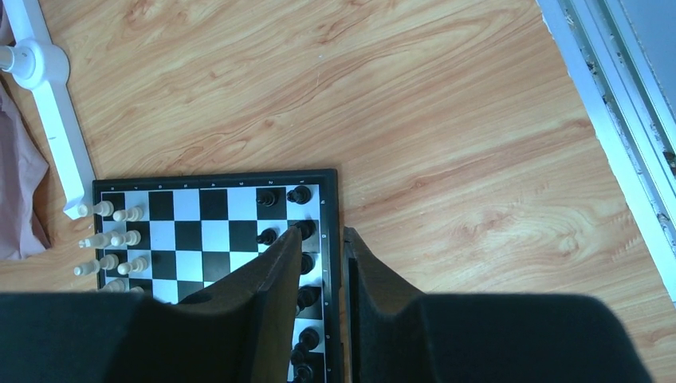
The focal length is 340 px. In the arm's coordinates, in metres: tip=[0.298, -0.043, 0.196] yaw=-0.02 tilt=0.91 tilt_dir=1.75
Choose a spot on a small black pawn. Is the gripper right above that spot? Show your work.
Small black pawn: pixel (308, 227)
Spot straight below the gripper: (375, 213)
Offset right in the image ~ -0.060 m
Offset up in the image ~ -0.013 m
Image right, in the arm's axes = (cos(yaw), sin(yaw)) = (cos(-0.02), sin(-0.02)) = (1.000, -0.020)
Image up, in the arm's axes = (-sin(yaw), cos(yaw)) = (0.020, 1.000)
Move = offset right * image right + offset up * image up = -0.060 * (1.000, -0.020) + (-0.013) * (0.020, 1.000) = (-0.060, -0.012) m
New position = tip + move = (0.298, -0.043) + (-0.060, -0.012) = (0.238, -0.055) m
Length of the move = sqrt((-0.060)**2 + (-0.012)**2) = 0.061 m
Lined up (within 0.02 m)? 0.061 >= 0.02, so no
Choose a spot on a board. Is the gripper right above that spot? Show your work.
Board: pixel (200, 225)
Spot straight below the gripper: (375, 213)
Offset right in the image ~ -0.178 m
Offset up in the image ~ -0.015 m
Image right, in the arm's axes = (cos(yaw), sin(yaw)) = (cos(-0.02), sin(-0.02)) = (1.000, -0.020)
Image up, in the arm's axes = (-sin(yaw), cos(yaw)) = (0.020, 1.000)
Move = offset right * image right + offset up * image up = -0.178 * (1.000, -0.020) + (-0.015) * (0.020, 1.000) = (-0.178, -0.011) m
New position = tip + move = (0.298, -0.043) + (-0.178, -0.011) = (0.120, -0.054) m
Length of the move = sqrt((-0.178)**2 + (-0.011)**2) = 0.178 m
Lined up (within 0.02 m)? 0.178 >= 0.02, so no
